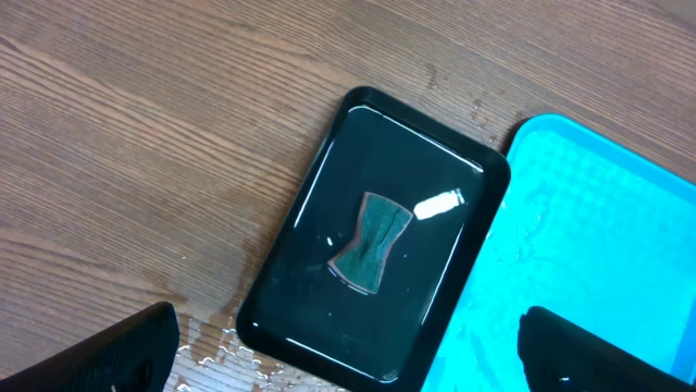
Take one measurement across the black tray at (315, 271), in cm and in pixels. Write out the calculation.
Actual size ≈ 19.5 cm
Edge pixels: (291, 207), (461, 291)
Apparent size = √((461 − 291)² + (291 − 207)²) = 190 px
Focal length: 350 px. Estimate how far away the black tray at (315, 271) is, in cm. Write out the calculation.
Depth = focal length × actual size ÷ apparent size = 350 × 19.5 ÷ 190 = 35.9 cm
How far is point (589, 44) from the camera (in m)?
0.423
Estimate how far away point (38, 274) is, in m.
0.336
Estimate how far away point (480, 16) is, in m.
0.408
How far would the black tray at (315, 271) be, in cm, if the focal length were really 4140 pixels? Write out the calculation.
Depth = focal length × actual size ÷ apparent size = 4140 × 19.5 ÷ 190 = 424.9 cm
